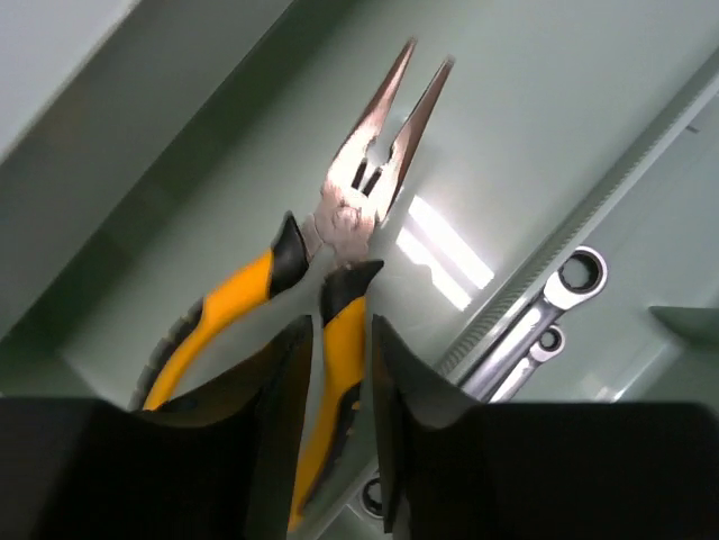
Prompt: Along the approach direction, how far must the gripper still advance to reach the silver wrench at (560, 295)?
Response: 3.6 inches.

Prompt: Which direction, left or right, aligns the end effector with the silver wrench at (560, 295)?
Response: Right.

